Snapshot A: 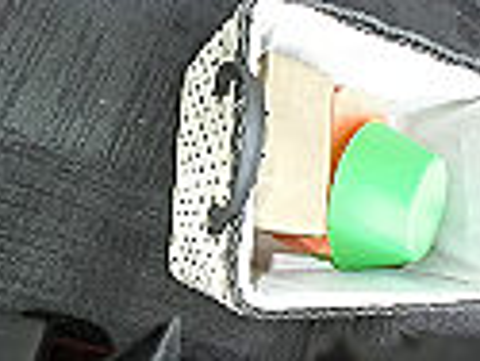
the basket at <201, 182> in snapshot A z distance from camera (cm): 36.1
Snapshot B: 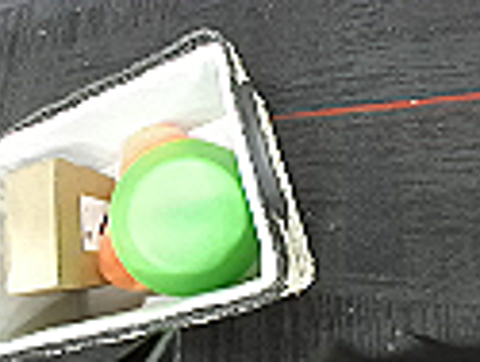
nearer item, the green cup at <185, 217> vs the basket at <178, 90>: green cup
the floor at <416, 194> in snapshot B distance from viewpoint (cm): 42.2
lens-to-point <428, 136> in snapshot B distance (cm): 43.3
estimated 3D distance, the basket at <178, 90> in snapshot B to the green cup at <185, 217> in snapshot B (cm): 16.6
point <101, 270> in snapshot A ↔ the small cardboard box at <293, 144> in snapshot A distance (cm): 25.9
